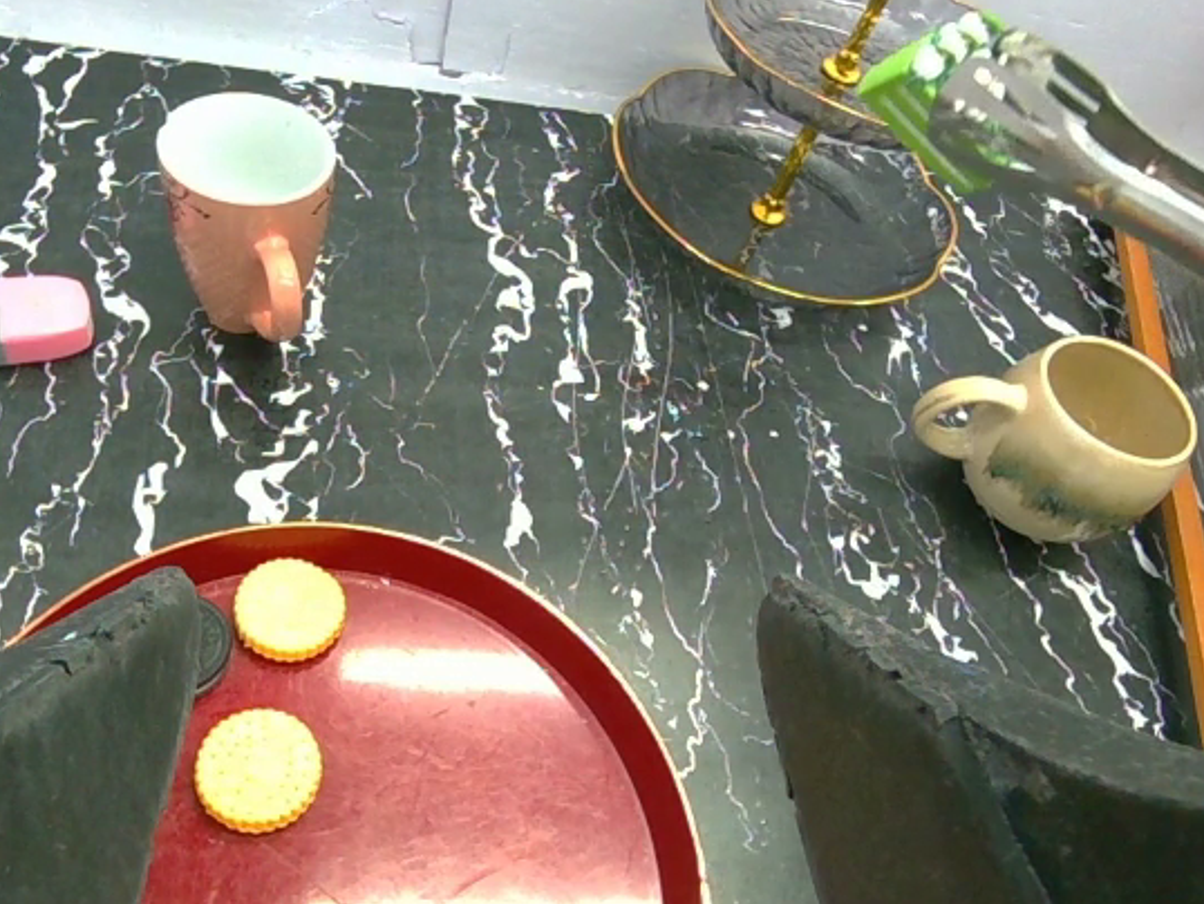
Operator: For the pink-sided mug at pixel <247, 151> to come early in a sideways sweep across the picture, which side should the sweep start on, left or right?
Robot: Left.
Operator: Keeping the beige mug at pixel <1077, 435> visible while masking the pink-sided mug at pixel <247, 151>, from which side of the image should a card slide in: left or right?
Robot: Left.
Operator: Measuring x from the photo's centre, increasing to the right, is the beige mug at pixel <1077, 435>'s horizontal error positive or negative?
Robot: Positive.
